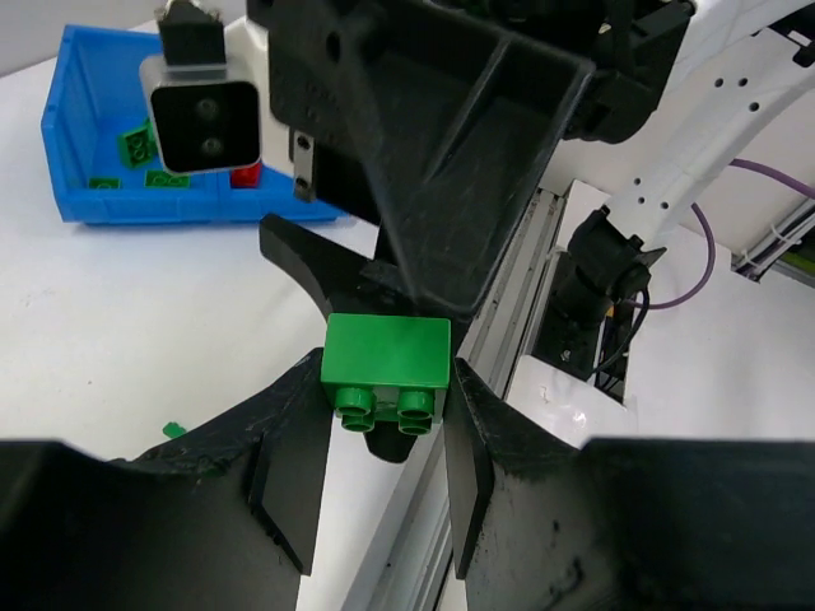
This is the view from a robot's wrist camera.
A straight line from the small block at (97, 183) to the green lego at (386, 363) would be 55.5 centimeters long.
To fit around the green lego at (386, 363), the fingers should spread 3.1 centimeters.
Between the green lego at (386, 363) and the small block at (97, 183), the lens is nearest to the green lego.
